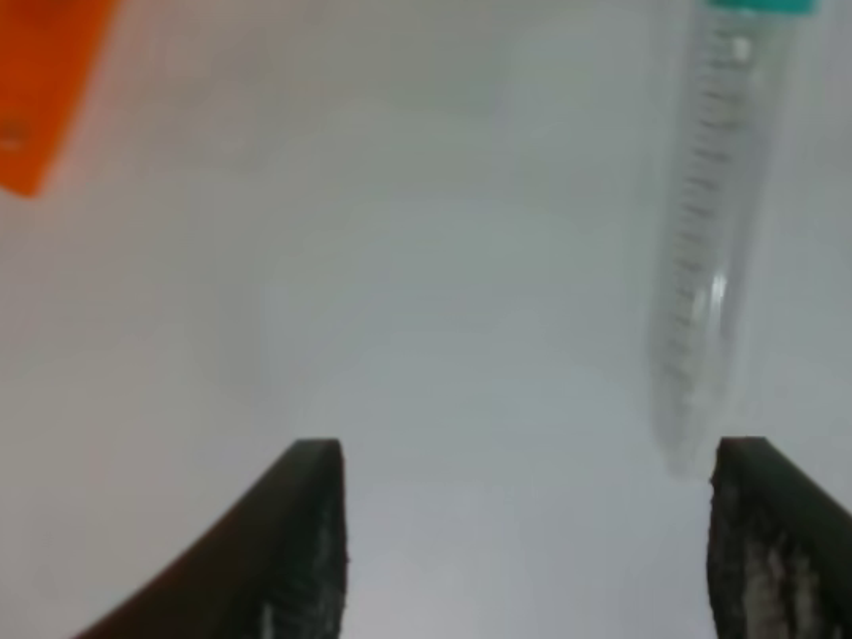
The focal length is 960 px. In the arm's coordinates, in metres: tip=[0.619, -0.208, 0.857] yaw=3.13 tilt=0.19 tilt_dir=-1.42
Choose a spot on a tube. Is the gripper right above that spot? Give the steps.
Tube: at (717, 211)
Going straight down, the gripper lands at: (504, 288)
Gap right in the image ≈ 0.049 m
Gap up in the image ≈ 0.019 m
Image right, in the arm's axes = (cos(yaw), sin(yaw)) = (cos(3.13), sin(3.13)) = (-1.000, 0.012)
Image up, in the arm's axes = (-sin(yaw), cos(yaw)) = (-0.012, -1.000)
Move = gap right · image right + gap up · image up = 0.049 · (-1.000, 0.012) + 0.019 · (-0.012, -1.000) = (-0.049, -0.018) m
Target = tip + move = (0.619, -0.208) + (-0.049, -0.018) = (0.570, -0.226) m
Distance to move = √((-0.049)² + (-0.018)²) = 0.052 m
Lined up (within 0.02 m)? 0.052 ≥ 0.02, so no
